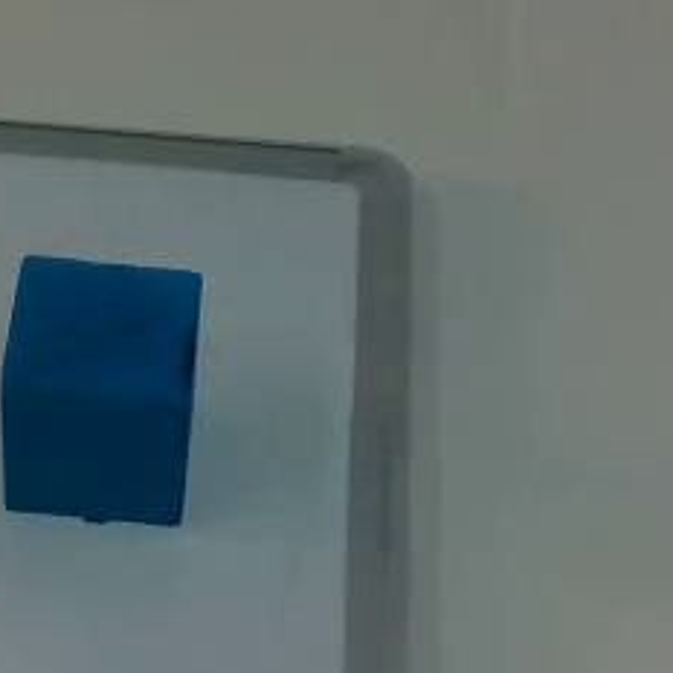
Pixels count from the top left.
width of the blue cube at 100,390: 4.9 centimeters.
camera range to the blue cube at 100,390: 44.2 centimeters.
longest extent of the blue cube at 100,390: 6.8 centimeters.
